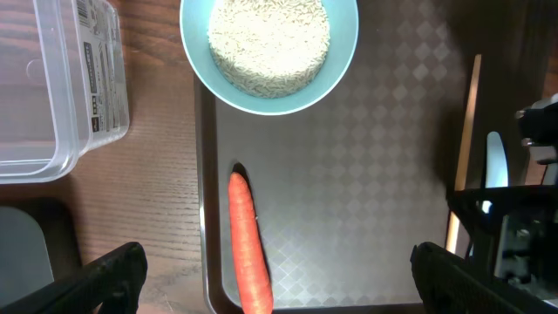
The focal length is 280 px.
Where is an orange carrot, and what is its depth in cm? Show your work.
Location: (253, 276)
Endpoints: (232, 246), (259, 241)
Size in pixels = sqrt((259 - 232)**2 + (246 - 241)**2) = 27 px
Actual size ~ 2.4 cm
Depth = focal length * actual size / size in pixels = 280 * 2.4 / 27 = 24.9 cm
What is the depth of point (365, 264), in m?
0.283
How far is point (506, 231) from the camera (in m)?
0.165
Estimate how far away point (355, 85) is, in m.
0.247
